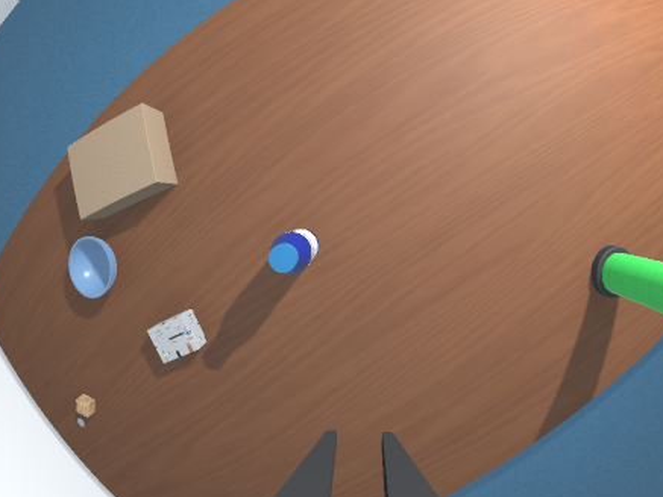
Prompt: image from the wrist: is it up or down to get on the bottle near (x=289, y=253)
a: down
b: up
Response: b

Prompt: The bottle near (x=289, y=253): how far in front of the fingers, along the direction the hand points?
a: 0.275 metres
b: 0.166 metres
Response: a

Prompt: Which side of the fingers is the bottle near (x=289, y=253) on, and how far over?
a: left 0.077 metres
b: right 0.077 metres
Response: a

